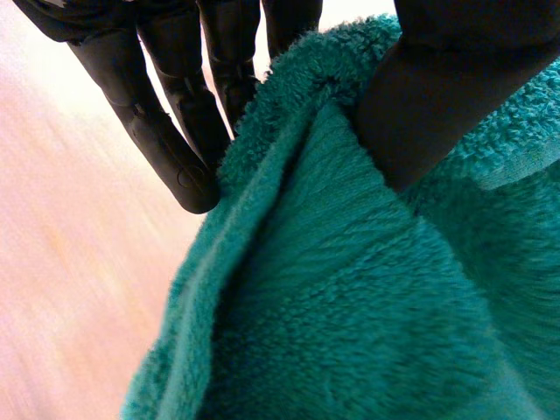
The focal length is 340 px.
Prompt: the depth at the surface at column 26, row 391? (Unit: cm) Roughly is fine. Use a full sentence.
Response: Looking through the camera, the surface at column 26, row 391 is about 43 cm away.

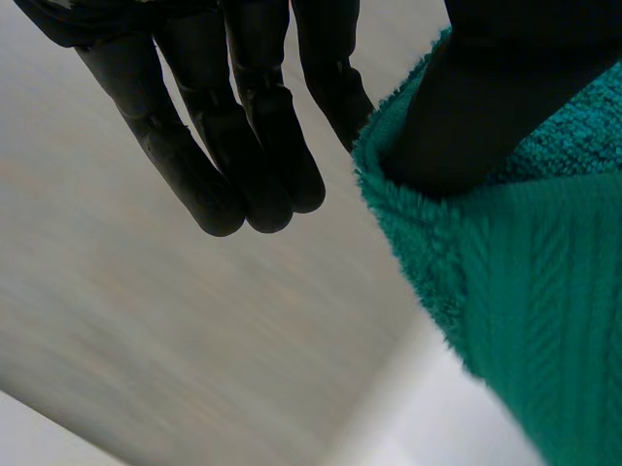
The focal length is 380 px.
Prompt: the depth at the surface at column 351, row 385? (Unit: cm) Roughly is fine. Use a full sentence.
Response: Looking through the camera, the surface at column 351, row 385 is about 57 cm away.

